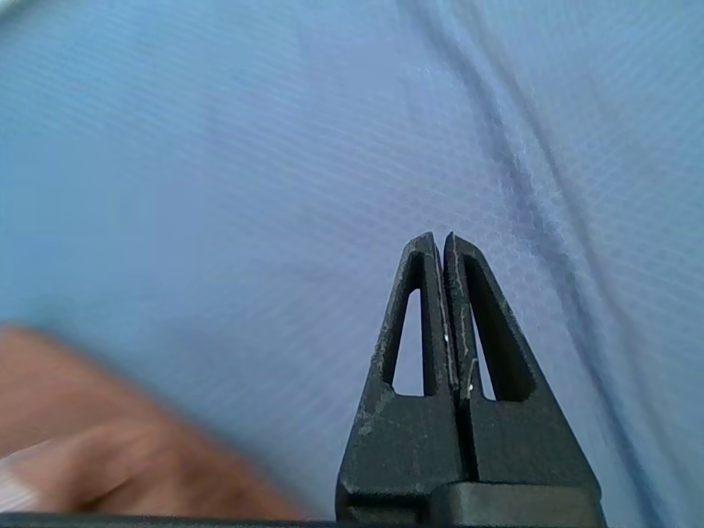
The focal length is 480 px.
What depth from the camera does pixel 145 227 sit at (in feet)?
1.058

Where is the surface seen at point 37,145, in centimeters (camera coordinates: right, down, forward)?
(-23.0, -8.7, 37.7)

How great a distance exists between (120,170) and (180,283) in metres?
0.105

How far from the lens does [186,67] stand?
363mm

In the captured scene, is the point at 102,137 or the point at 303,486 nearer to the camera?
the point at 303,486

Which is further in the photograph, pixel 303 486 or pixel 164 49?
pixel 164 49

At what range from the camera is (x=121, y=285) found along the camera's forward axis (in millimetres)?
312

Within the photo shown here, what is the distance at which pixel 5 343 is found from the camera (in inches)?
12.25

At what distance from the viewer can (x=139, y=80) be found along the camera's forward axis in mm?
371

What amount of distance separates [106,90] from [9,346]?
0.193 metres

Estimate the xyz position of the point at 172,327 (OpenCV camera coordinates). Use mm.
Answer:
(-102, 36, 288)

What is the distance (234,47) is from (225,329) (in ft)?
0.689

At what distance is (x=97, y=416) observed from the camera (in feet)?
0.903

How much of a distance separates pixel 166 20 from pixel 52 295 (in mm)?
223

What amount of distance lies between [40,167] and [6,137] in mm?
50

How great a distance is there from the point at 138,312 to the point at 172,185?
0.284 feet

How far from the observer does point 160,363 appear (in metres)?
0.282

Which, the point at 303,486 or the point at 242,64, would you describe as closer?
the point at 303,486

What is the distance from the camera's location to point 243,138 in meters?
0.326

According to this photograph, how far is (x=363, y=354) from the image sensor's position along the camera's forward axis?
24.3 cm

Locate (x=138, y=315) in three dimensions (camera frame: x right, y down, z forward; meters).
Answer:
(-0.126, 0.031, 0.299)
